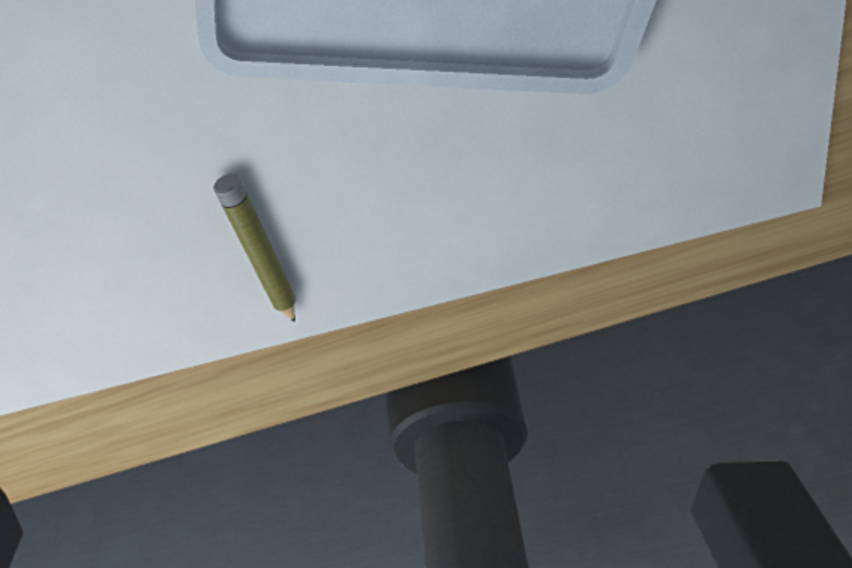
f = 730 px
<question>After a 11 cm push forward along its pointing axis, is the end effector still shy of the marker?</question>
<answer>yes</answer>
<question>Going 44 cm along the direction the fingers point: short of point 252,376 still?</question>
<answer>no</answer>
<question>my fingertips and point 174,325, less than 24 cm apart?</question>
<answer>no</answer>
